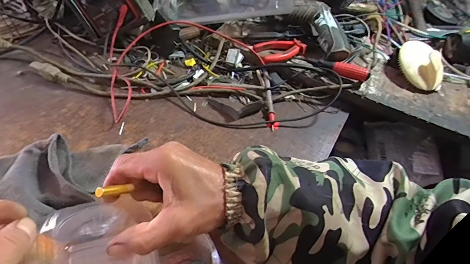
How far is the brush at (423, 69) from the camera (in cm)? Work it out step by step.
Edge pixels: (420, 41), (420, 89)
Physical size across the view ≈ 8.4 cm
Apparent size = 89 - 41 = 48 px
Focal length ≈ 300 px
Distance from the camera = focal length * physical size / apparent size = 300 * 8.4 / 48 = 52.5 cm
